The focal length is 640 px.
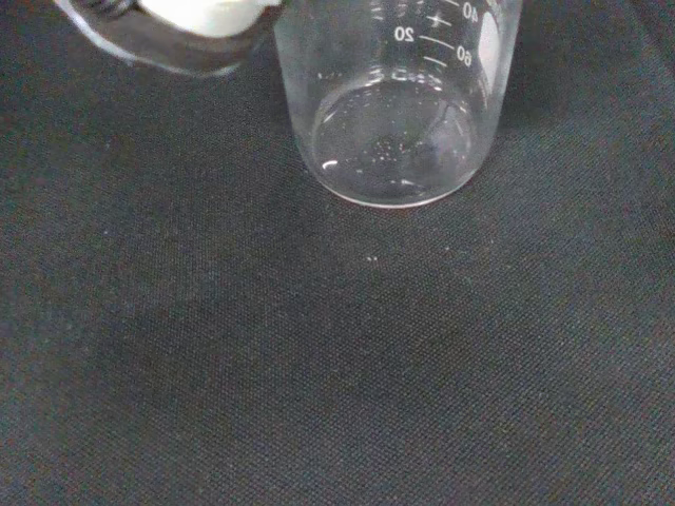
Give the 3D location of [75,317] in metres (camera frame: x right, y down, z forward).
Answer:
(-0.061, 0.015, 0.148)

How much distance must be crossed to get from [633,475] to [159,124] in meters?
0.143

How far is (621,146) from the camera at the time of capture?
0.536ft

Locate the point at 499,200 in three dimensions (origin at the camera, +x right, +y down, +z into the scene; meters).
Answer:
(0.039, -0.013, 0.157)

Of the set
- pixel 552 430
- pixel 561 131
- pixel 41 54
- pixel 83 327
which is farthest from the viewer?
pixel 41 54

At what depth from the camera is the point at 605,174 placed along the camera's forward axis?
0.521 feet

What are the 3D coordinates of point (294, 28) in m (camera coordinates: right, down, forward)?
(-0.010, -0.048, 0.138)

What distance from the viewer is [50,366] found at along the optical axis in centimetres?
14.2

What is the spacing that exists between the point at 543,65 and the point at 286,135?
2.92 inches

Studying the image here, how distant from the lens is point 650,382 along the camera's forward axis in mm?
130

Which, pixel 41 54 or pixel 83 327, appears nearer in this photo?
pixel 83 327

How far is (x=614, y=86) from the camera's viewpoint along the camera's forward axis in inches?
6.87

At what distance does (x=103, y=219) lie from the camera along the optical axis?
6.43 inches

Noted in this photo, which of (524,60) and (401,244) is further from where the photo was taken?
(524,60)

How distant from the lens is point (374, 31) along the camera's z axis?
13.0 centimetres

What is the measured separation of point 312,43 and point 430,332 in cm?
6.7

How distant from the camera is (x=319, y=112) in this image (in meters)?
0.153

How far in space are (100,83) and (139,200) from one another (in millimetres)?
48

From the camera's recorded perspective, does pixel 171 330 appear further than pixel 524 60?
No

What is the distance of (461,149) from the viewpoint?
0.515 ft

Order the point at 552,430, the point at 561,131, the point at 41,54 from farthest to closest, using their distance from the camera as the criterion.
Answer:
the point at 41,54 > the point at 561,131 > the point at 552,430

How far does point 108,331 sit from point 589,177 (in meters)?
0.119

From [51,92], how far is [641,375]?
0.173 m
